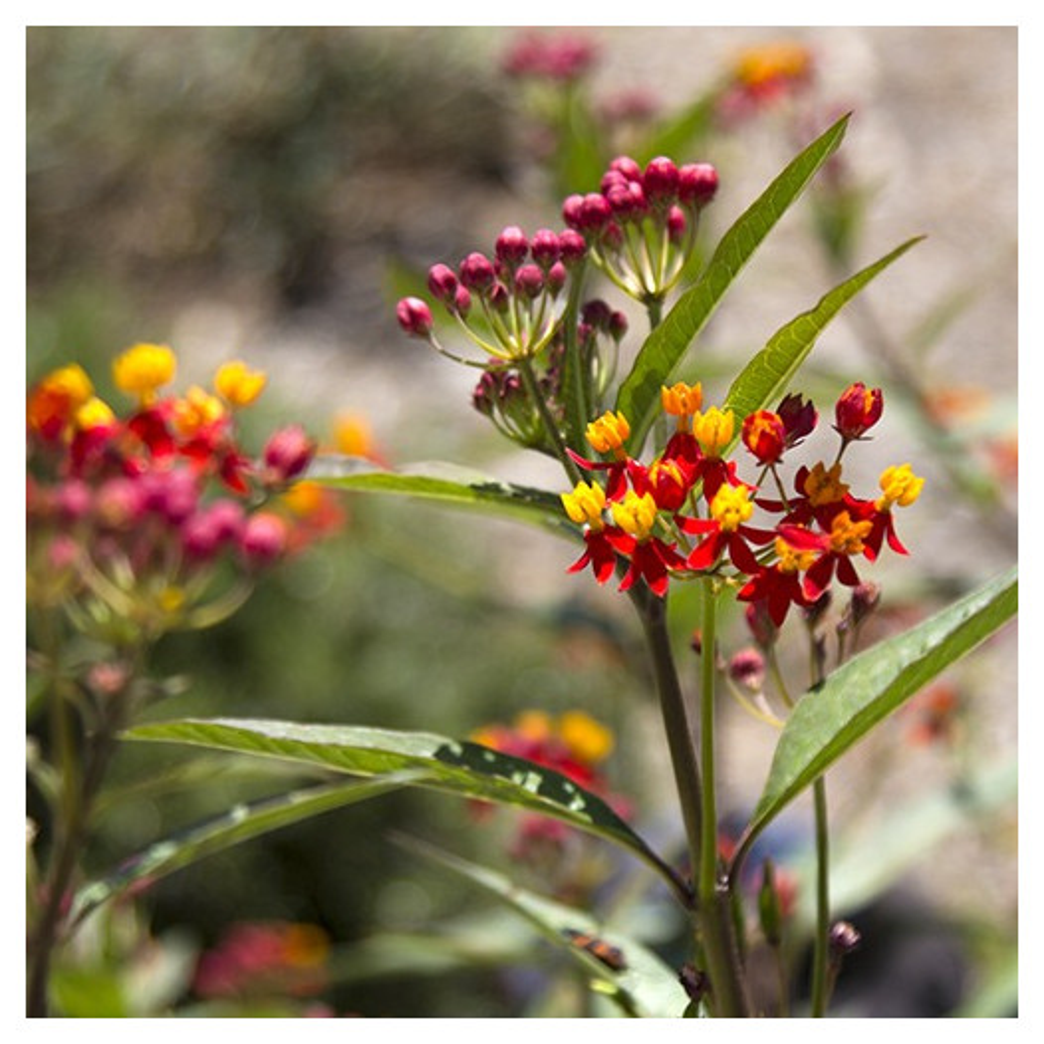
* **max dimension of the green leaf at 415,755:** 3 inches
* **the green leaf at 415,755 camera distance:** 13 inches
* **real length of the flower cluster umbel at 721,503:** 2 inches
